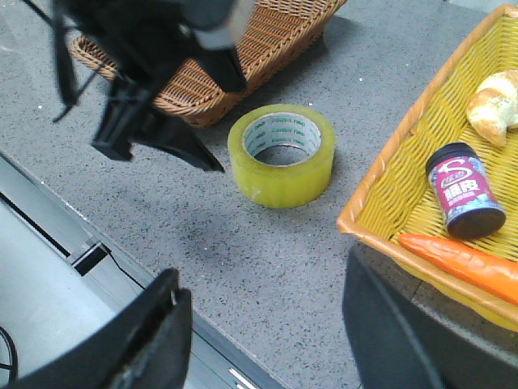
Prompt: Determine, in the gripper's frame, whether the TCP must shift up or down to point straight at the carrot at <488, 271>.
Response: Down.

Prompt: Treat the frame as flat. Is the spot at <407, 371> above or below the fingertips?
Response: Below.

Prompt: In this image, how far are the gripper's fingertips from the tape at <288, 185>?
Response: 272 mm.

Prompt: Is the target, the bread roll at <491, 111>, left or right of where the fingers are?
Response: Right.

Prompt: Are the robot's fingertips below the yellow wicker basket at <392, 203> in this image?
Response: Yes.

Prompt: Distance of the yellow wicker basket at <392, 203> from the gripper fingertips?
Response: 276 mm.

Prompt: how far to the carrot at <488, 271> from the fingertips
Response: 263 mm.

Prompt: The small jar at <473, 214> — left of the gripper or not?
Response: No.

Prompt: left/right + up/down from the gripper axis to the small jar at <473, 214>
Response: Right 175 mm, down 69 mm.

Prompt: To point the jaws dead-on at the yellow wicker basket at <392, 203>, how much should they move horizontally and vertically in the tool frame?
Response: Right 119 mm, down 72 mm.

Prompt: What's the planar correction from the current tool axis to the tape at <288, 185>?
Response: Right 26 mm, down 65 mm.

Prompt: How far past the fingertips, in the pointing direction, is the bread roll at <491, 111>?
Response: 322 mm.

